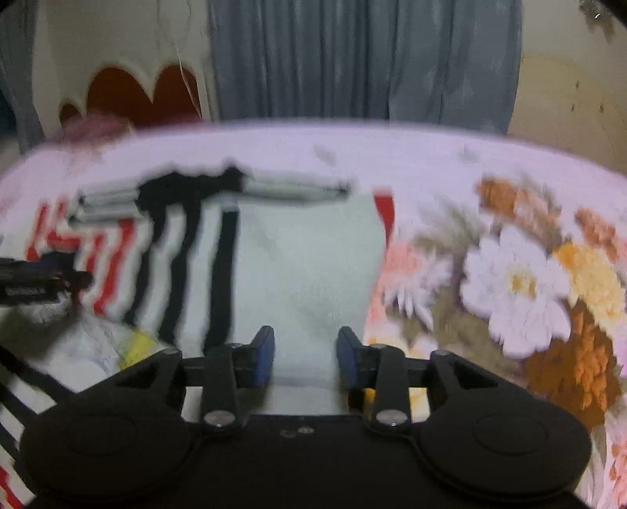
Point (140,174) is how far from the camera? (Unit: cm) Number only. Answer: 37
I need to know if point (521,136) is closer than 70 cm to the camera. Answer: no
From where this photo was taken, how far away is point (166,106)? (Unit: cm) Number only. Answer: 140
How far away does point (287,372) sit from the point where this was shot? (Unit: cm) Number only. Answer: 15
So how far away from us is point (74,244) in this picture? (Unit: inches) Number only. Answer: 10
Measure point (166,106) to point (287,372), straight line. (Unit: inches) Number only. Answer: 71
